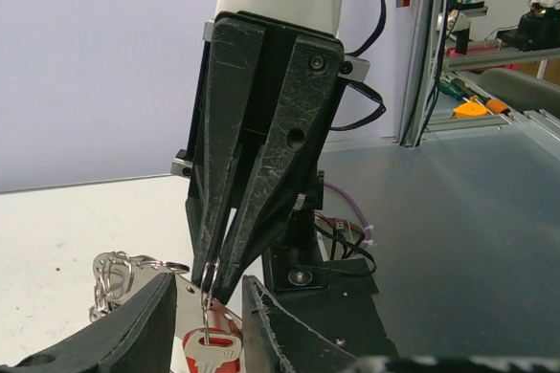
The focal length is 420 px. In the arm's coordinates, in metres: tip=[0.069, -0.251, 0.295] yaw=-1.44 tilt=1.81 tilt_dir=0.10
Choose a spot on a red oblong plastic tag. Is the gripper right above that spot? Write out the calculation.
Red oblong plastic tag: pixel (227, 371)
Going straight down, the gripper lands at: (218, 344)
Gap right in the image ≈ 0.003 m
Gap up in the image ≈ -0.002 m
Image right, in the arm's axes = (cos(yaw), sin(yaw)) = (cos(-1.44), sin(-1.44)) = (0.130, -0.991)
Image up, in the arm's axes = (-sin(yaw), cos(yaw)) = (0.991, 0.130)
Move = gap right × image right + gap up × image up = 0.003 × (0.130, -0.991) + (-0.002) × (0.991, 0.130) = (-0.002, -0.003) m
New position = tip + move = (0.069, -0.251) + (-0.002, -0.003) = (0.067, -0.254) m
Distance to move = √((-0.002)² + (-0.003)²) = 0.004 m
Lined up (within 0.02 m)? 0.004 < 0.02, so yes
